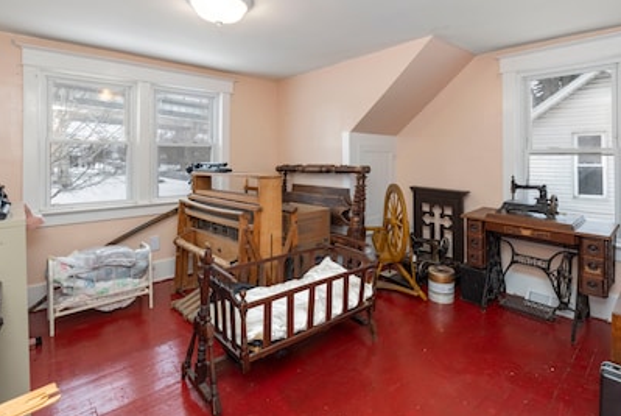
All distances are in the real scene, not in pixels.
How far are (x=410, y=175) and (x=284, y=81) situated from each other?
1.96 metres

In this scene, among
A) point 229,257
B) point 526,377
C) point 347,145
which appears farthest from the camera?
point 347,145

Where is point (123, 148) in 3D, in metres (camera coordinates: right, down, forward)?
(-1.86, -0.62, 3.55)

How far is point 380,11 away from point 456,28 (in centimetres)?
72

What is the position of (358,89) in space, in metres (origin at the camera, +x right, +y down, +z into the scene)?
(0.49, -1.20, 3.37)

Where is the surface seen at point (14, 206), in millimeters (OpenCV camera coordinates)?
(-1648, -29, 2040)

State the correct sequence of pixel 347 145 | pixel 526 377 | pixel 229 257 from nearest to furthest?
pixel 526 377 < pixel 229 257 < pixel 347 145

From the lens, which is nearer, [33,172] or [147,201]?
[33,172]

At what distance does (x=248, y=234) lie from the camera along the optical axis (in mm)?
2754

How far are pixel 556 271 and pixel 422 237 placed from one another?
1238 millimetres

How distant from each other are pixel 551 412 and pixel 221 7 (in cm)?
291

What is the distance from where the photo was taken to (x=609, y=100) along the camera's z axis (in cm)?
272

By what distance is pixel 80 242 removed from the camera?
11.1ft

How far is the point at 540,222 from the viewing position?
2.73m

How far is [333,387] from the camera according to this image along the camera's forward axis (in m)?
2.16

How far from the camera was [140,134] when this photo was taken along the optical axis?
3528mm

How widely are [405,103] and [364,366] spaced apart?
2419 mm

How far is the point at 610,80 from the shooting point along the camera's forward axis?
2.66 meters

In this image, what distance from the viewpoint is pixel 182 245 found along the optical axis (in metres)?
3.37

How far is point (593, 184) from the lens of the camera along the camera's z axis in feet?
9.72

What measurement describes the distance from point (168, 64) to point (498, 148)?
3.39 m

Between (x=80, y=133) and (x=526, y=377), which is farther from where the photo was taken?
(x=80, y=133)

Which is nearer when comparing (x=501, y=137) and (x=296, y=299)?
(x=296, y=299)
